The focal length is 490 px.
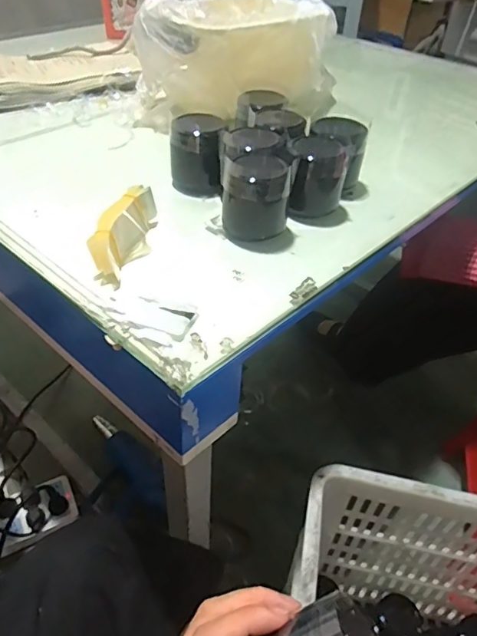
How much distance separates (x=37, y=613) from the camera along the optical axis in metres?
0.384

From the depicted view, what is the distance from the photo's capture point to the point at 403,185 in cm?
63.3

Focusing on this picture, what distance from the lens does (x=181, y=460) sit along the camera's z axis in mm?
427

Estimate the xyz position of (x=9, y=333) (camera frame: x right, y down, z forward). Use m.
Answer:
(-0.573, 0.039, 1.212)

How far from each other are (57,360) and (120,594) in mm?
889

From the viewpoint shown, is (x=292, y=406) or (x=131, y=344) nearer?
(x=131, y=344)

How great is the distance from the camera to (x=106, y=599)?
1.328 ft

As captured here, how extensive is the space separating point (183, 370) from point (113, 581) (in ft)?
0.680

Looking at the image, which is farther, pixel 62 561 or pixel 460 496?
pixel 460 496

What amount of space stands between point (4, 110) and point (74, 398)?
626 mm

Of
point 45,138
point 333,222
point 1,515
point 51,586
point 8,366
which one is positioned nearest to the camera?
point 51,586

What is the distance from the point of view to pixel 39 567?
425 millimetres

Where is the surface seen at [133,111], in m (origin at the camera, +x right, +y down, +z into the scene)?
(-0.150, -0.290, 0.707)

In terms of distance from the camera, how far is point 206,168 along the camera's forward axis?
0.575 m

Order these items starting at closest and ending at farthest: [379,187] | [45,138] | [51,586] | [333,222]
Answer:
[51,586]
[333,222]
[379,187]
[45,138]

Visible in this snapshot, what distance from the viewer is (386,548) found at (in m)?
0.697

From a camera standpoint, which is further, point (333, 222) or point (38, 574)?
point (333, 222)

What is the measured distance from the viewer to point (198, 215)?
0.551 m

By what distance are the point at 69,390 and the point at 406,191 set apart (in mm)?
840

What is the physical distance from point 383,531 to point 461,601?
211 mm

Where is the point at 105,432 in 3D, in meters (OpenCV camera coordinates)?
(-0.269, 0.231, 0.973)

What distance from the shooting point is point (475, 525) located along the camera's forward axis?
0.611 meters

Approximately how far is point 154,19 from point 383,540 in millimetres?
760
